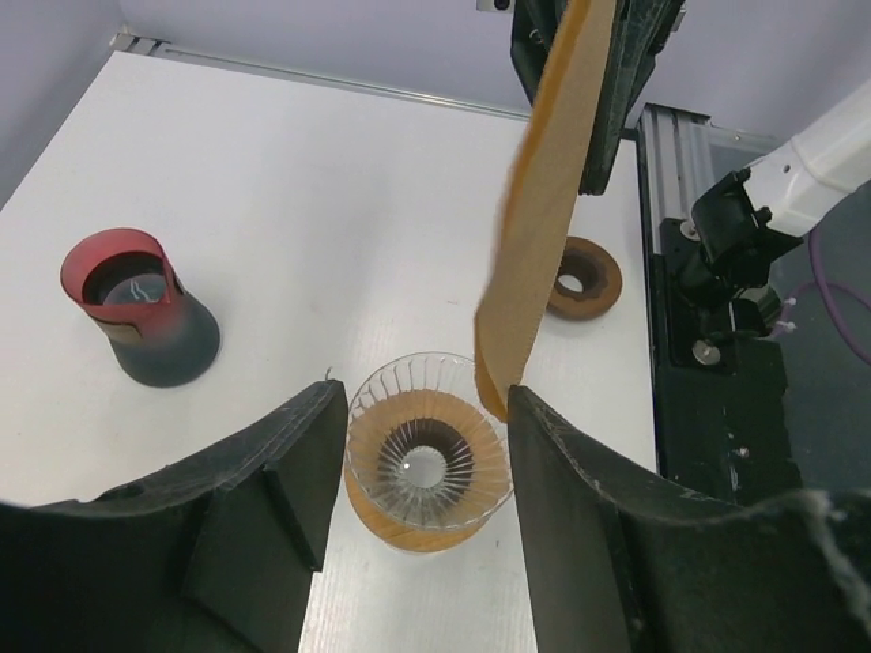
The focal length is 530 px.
Aligning the TCP with the brown coffee filter at 549,163 requires a shift to the right.
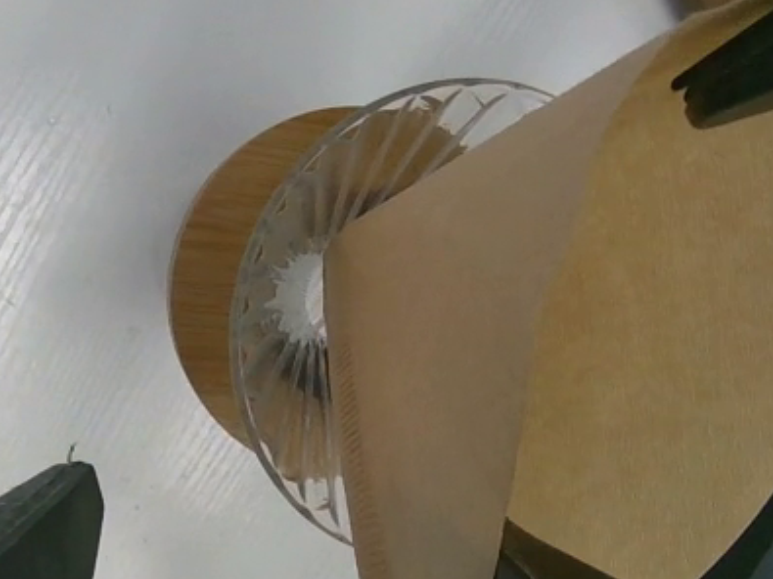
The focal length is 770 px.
Aligning the TCP with the brown coffee filter at 595,353 requires a shift to the right.
